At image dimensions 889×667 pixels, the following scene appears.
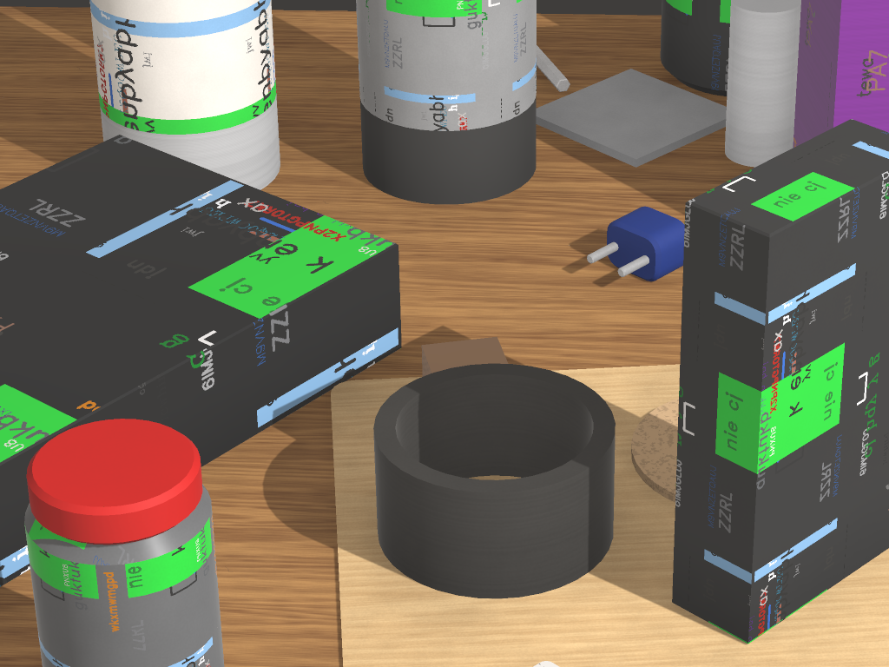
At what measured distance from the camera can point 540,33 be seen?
1408 millimetres

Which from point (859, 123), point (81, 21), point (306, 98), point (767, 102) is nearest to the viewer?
point (859, 123)

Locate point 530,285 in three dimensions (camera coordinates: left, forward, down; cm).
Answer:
(-4.0, 115.5, -2.2)

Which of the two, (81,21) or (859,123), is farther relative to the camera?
(81,21)

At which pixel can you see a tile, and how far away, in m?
(633, 117), 1.299 m

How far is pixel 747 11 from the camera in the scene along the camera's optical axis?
3.996 feet

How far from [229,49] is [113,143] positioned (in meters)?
0.07

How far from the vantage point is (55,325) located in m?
1.02

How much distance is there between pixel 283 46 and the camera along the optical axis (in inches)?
55.07

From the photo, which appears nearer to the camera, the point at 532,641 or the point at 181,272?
the point at 532,641

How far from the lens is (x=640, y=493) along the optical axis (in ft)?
3.28

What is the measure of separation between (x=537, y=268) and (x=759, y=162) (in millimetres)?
154

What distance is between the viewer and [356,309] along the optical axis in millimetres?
1072

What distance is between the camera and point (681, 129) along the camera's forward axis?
50.59 inches

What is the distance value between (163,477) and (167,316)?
0.21 meters

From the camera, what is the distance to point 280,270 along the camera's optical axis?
1.06 metres

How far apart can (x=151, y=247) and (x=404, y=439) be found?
0.17m

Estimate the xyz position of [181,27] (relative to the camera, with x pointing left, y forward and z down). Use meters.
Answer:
(0.125, 1.181, -0.145)
